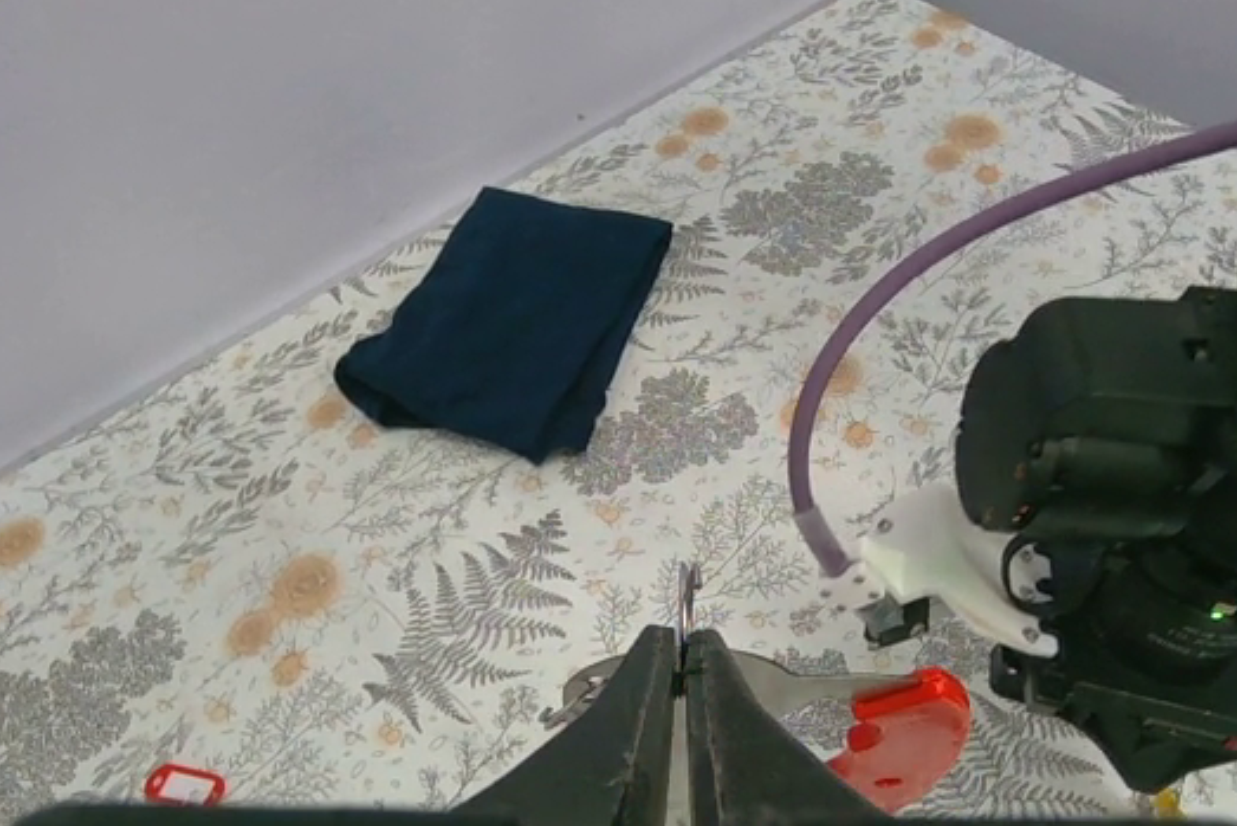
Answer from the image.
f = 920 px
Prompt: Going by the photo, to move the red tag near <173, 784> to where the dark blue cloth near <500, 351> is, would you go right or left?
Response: right

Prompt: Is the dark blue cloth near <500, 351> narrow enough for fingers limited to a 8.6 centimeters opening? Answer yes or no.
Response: no

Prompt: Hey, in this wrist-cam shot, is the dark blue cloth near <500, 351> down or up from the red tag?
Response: up

